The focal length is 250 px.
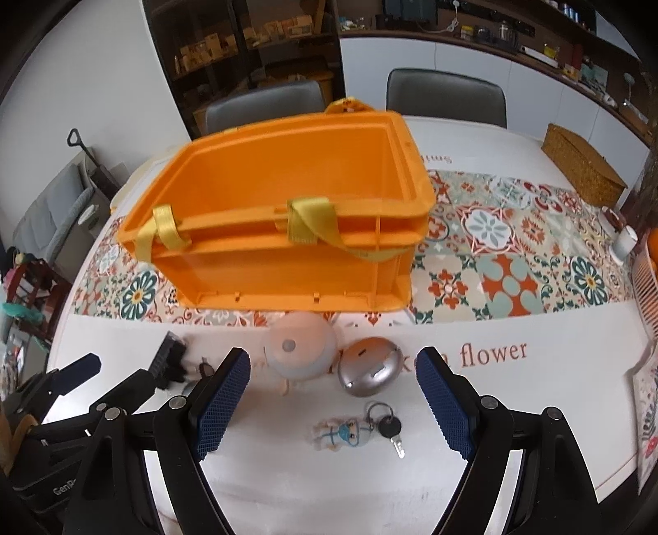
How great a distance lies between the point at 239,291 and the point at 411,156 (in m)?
0.229

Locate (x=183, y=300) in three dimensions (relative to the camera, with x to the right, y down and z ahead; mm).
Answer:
(-194, 21, 289)

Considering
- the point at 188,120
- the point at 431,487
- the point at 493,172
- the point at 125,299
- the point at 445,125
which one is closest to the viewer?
the point at 431,487

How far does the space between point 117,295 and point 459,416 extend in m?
0.509

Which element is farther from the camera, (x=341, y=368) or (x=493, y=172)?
(x=493, y=172)

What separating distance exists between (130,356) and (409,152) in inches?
16.84

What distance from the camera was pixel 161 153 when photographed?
133.7 centimetres

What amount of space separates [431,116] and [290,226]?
67.6 centimetres

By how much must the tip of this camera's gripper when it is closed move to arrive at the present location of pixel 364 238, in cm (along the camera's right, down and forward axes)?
(2.1, -6.7, 4.2)

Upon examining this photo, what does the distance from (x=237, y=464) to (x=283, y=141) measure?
37.0 centimetres

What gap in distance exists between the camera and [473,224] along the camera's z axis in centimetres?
32.6

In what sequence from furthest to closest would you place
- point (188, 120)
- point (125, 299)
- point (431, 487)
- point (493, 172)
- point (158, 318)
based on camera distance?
point (188, 120) > point (493, 172) > point (125, 299) > point (158, 318) > point (431, 487)

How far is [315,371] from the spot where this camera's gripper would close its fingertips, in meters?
0.105

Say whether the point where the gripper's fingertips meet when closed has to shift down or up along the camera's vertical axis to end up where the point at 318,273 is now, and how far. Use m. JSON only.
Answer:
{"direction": "up", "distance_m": 0.046}

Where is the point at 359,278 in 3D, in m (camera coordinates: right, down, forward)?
(0.025, -0.005, 0.240)

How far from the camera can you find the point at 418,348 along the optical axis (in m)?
0.244

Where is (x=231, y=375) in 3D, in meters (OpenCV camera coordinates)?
(-0.041, 0.037, 0.092)

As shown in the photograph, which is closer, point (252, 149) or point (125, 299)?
point (252, 149)

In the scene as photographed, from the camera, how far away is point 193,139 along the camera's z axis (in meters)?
1.080

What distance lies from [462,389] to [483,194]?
40.3 centimetres

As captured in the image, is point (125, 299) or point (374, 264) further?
point (125, 299)

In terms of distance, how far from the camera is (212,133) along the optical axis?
61.8 centimetres

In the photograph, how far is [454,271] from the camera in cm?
28.8

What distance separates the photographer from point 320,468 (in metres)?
0.190

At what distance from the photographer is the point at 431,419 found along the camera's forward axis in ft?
0.670

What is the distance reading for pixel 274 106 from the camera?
0.578m

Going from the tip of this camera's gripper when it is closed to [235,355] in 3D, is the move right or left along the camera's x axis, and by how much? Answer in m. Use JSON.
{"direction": "left", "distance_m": 0.044}
